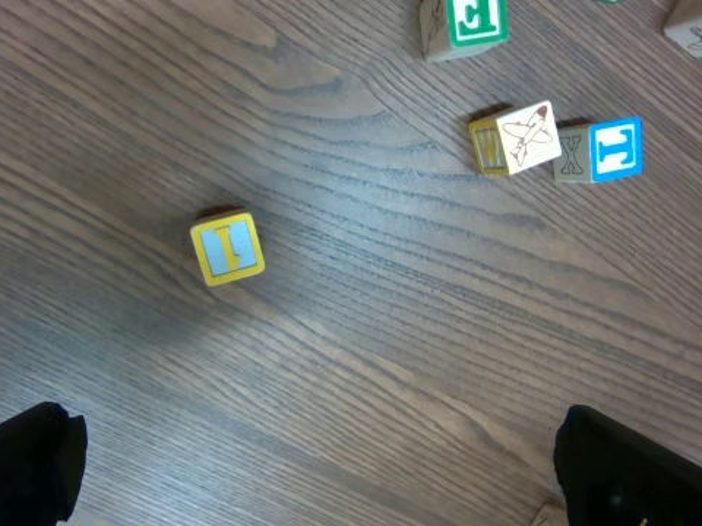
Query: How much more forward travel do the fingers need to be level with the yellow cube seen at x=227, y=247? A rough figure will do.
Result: 0.13 metres forward.
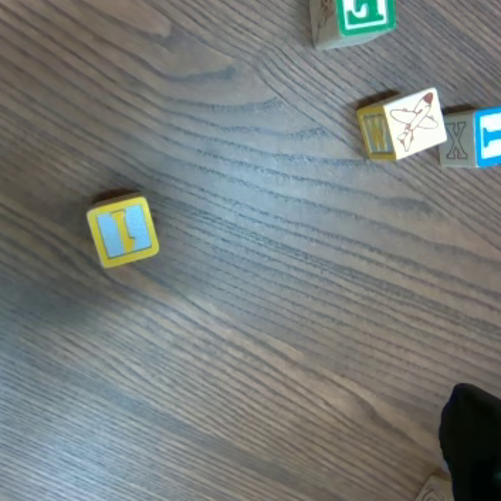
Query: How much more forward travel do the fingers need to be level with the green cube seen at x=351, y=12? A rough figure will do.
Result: 0.18 metres forward.
